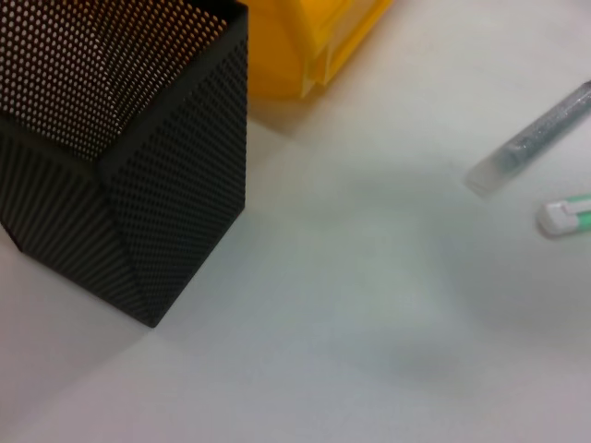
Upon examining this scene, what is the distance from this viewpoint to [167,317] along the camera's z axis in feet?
0.756

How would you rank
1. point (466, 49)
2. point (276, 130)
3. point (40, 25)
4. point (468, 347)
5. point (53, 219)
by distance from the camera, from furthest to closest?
point (466, 49) → point (276, 130) → point (468, 347) → point (40, 25) → point (53, 219)

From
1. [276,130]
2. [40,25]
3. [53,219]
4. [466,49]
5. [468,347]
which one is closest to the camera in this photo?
[53,219]

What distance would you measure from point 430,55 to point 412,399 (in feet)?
0.647

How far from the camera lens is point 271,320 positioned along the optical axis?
233 millimetres

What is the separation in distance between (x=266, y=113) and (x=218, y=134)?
0.104 meters

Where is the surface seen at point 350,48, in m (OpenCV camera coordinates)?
(0.029, -0.085, 0.273)

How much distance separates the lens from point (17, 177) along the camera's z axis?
16.9cm

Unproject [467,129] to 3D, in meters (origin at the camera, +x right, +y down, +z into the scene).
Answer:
(0.093, -0.050, 0.296)

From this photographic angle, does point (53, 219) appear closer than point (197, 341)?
Yes

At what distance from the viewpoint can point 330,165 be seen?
0.911 feet

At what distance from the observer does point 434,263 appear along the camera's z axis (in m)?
0.253

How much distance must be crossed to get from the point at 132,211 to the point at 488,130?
0.205 meters

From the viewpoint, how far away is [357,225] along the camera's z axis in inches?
10.24

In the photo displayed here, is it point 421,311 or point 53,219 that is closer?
point 53,219

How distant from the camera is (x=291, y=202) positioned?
264 mm

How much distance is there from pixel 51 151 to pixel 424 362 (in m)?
0.161

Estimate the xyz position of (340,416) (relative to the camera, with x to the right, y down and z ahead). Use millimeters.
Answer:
(19, 73, 215)

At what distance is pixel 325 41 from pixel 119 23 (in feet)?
0.274

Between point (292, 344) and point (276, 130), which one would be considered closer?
point (292, 344)

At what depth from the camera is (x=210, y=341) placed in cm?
22.7

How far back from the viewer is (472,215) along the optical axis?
268 mm

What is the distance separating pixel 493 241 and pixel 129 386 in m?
0.170
